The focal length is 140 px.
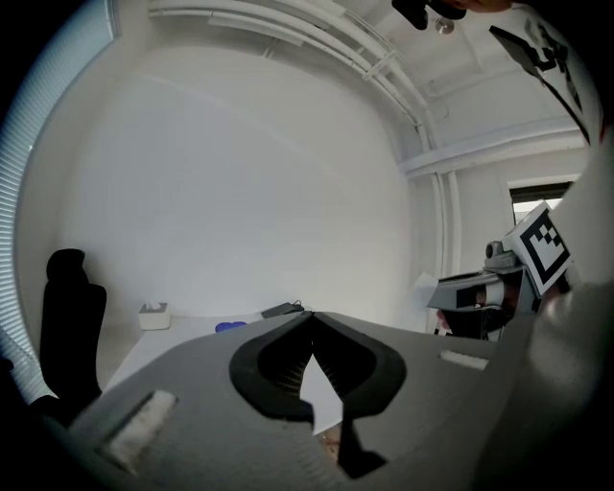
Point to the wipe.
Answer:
(423,283)

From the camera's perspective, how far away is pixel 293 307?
2.253ft

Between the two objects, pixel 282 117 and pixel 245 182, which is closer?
pixel 245 182

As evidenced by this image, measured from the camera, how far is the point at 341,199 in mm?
897

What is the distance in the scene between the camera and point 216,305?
57.3 cm

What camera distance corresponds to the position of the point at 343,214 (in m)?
0.906

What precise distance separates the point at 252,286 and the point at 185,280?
308 millimetres

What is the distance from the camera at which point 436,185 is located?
3.922 ft

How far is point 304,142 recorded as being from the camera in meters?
0.773

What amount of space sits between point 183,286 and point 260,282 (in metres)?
0.354

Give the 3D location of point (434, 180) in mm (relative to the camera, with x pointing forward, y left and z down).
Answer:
(1208, -1385, -671)

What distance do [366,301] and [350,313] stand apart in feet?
0.553

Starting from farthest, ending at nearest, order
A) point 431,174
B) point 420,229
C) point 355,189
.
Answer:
point 420,229 → point 431,174 → point 355,189

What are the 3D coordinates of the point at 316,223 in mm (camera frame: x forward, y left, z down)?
(810, -51, -103)

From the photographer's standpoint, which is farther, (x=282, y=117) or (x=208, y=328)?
(x=282, y=117)

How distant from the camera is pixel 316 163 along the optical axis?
80.9cm

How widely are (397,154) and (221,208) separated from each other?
1755mm

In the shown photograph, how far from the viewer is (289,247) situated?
0.737 m
